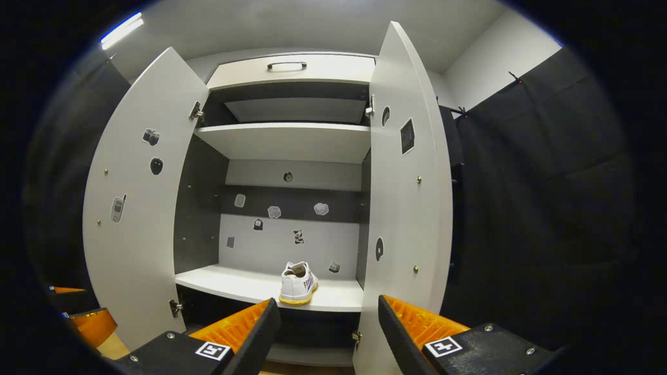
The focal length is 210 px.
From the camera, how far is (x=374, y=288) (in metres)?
0.307

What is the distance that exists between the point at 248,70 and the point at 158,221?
1.730 ft

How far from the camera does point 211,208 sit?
61.4 cm

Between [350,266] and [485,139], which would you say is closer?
[350,266]

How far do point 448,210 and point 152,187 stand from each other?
1.684 feet

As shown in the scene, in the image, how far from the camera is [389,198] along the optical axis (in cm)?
31.0

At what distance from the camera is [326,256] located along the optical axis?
0.674m

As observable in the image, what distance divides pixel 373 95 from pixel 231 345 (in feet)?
1.803

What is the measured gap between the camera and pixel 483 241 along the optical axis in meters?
0.740

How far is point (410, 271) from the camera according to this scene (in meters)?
0.191

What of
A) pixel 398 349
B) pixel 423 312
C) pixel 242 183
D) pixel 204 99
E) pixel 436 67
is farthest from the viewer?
pixel 436 67

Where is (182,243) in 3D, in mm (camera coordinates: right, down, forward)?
(-417, 166, 437)

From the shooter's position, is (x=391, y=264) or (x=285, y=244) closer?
(x=391, y=264)

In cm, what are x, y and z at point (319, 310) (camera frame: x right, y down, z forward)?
(-2.8, 29.5, 36.4)

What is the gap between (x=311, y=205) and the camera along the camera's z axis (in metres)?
0.713

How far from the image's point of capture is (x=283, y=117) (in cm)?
71.5

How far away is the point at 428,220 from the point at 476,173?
962 mm

